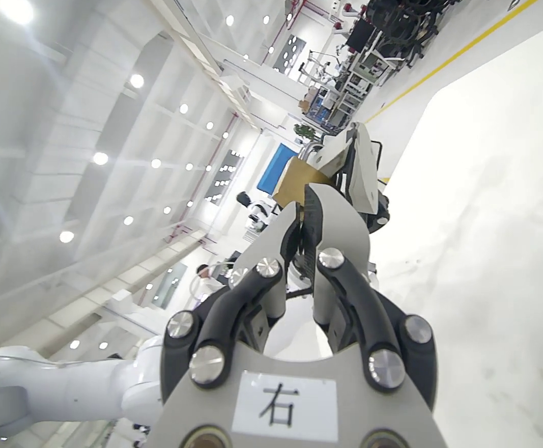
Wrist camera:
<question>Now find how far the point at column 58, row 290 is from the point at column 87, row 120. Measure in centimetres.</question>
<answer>299.8 centimetres.</answer>
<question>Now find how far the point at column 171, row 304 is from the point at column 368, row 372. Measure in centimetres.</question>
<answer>787.3 centimetres.</answer>
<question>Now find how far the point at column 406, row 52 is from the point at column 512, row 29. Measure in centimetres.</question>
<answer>250.9 centimetres.</answer>
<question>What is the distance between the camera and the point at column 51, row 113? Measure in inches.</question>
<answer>106.4 inches.</answer>
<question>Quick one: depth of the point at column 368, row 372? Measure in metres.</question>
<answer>0.067 metres.</answer>
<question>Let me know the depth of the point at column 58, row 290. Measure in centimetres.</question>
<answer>425.8 centimetres.</answer>
